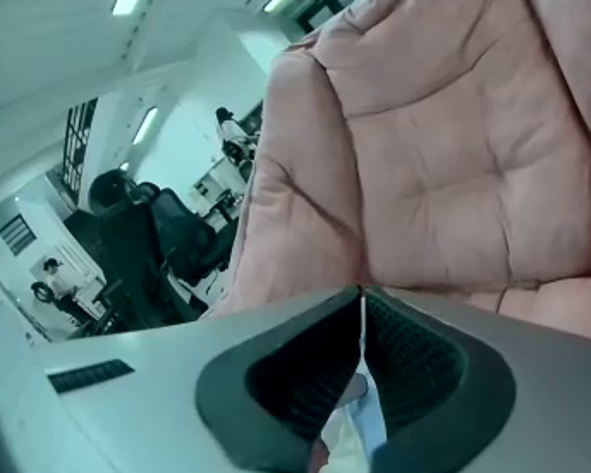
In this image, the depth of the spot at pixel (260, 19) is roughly 3457 millimetres.
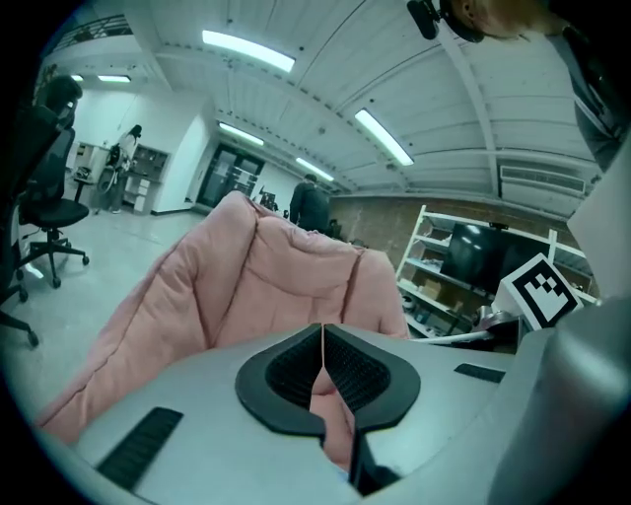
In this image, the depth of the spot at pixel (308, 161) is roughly 3830 millimetres.
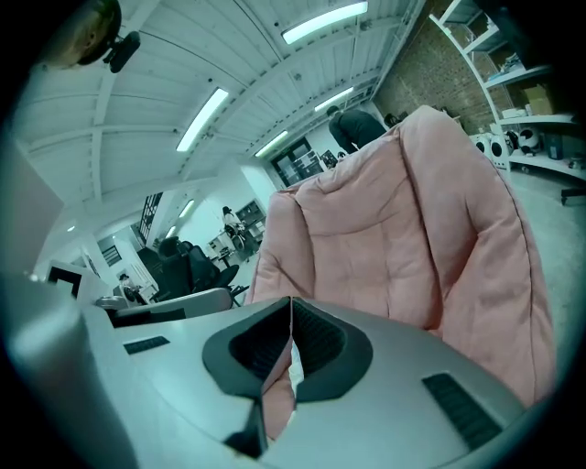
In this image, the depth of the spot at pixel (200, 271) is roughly 1611 millimetres.
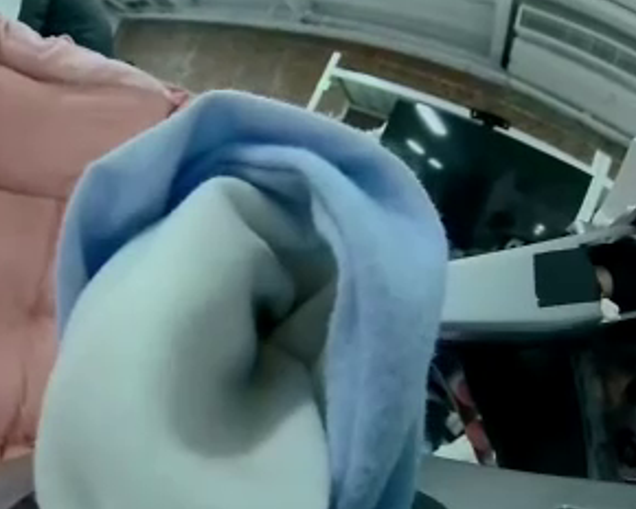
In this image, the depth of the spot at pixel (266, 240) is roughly 73 millimetres.
